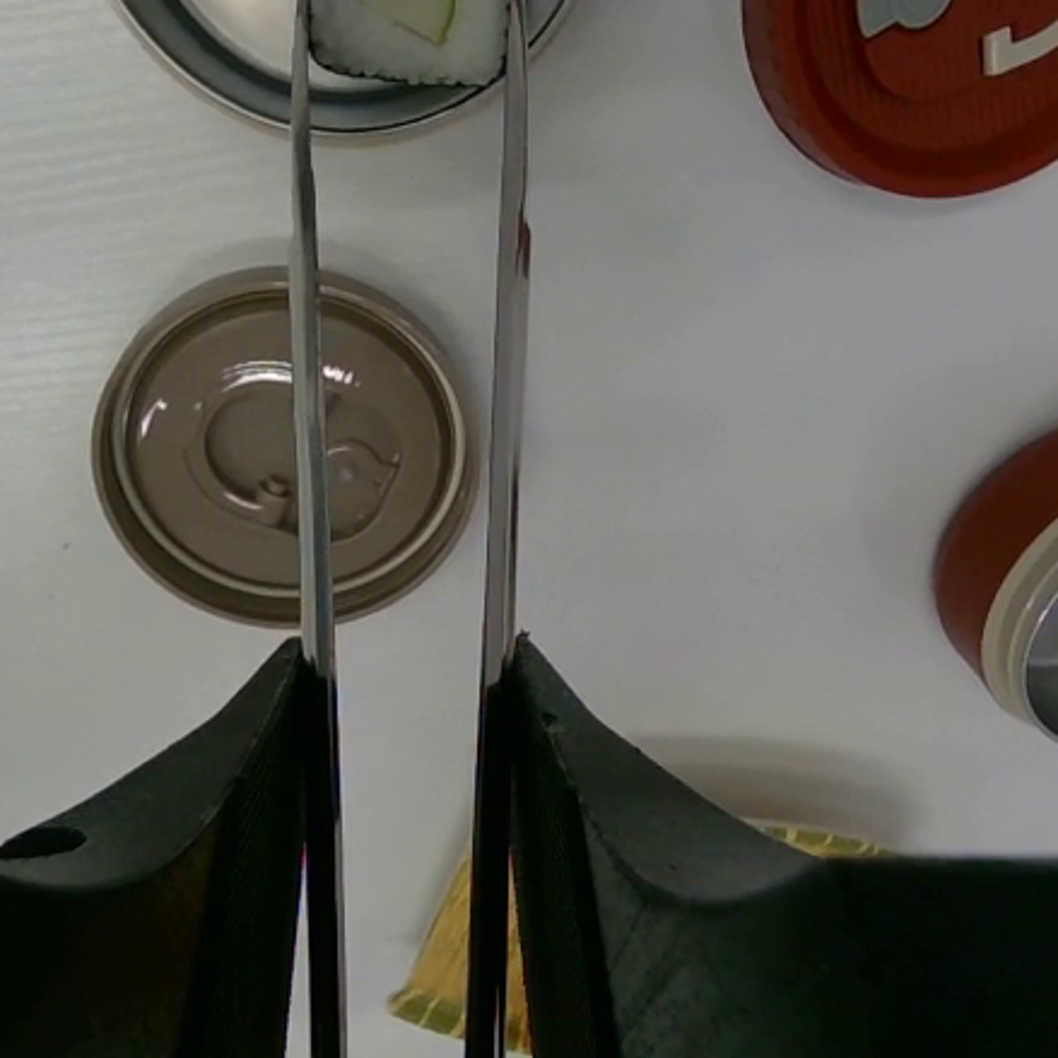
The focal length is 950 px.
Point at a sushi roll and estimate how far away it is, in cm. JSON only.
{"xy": [401, 10], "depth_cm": 18.1}
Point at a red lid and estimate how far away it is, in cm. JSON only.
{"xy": [926, 66], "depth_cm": 24.4}
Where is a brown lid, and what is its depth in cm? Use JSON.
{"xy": [194, 432], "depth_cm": 28.6}
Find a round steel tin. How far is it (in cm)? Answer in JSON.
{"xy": [208, 1], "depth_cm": 23.2}
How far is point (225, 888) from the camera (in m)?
0.069
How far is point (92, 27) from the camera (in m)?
0.236
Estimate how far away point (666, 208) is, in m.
0.273
